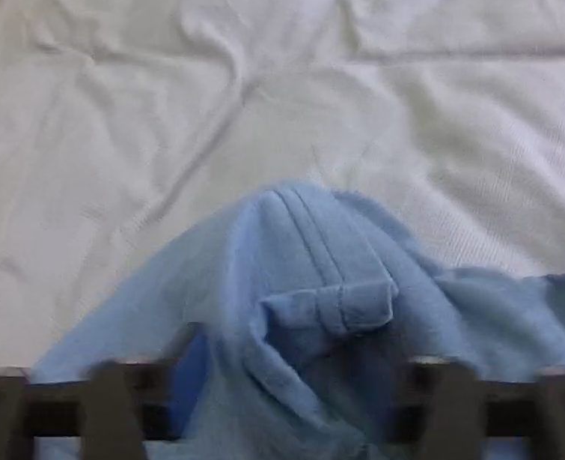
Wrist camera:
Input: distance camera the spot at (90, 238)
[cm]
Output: Depth: 42.5 cm.
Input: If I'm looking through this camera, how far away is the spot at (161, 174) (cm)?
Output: The camera is 44.7 cm from the spot at (161, 174).
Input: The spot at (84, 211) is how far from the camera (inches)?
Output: Close to 17.8 in.
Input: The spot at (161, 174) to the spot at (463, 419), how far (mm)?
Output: That's roughly 396 mm.
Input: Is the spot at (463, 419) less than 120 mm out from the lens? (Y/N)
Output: Y
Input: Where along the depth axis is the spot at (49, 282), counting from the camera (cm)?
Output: The camera is 40.0 cm from the spot at (49, 282).
